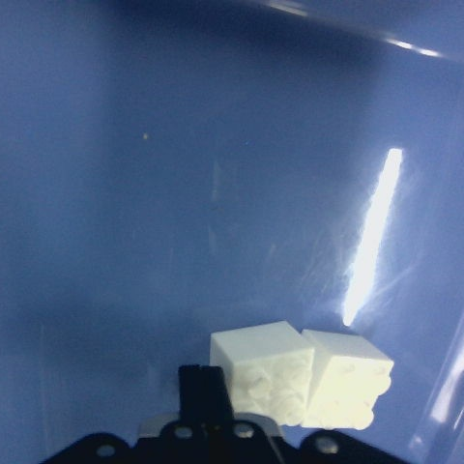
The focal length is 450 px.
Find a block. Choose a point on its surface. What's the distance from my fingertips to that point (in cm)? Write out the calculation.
Where the fingertips would meet: at (199, 394), depth ~ 16.0 cm
Block: at (264, 360), depth ~ 15.2 cm
Forward = object depth - fingertip depth = 15.2 - 16.0 = -0.8 cm
Right of the fingertips ~ 2.1 cm
Down from the fingertips ~ -1.5 cm
Straight-line distance = sqrt(forward**2 + right**2 + down**2) = sqrt((-0.8)**2 + 2.1**2 + (-1.5)**2) = 2.7 cm
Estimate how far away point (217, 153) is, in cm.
14.3
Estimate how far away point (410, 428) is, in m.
0.224
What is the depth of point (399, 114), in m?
0.160
